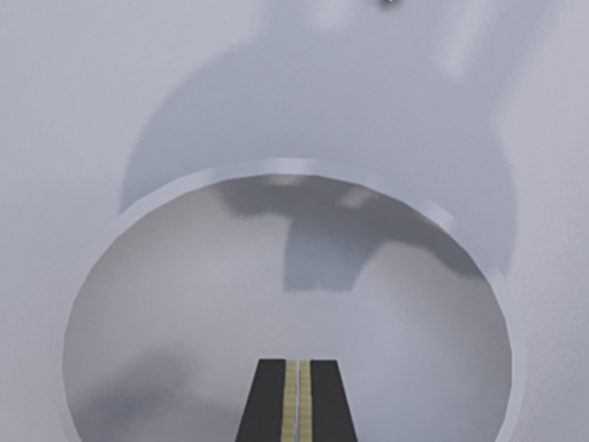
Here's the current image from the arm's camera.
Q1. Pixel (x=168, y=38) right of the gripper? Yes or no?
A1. No

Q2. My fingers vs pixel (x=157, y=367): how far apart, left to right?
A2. Left by 1.5 in

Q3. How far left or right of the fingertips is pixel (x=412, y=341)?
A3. Right by 1.2 in

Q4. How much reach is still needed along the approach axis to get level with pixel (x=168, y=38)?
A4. 1.0 in

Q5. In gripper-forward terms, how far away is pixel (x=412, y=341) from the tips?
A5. 0.7 in

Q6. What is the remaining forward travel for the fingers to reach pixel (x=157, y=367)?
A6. 0.6 in

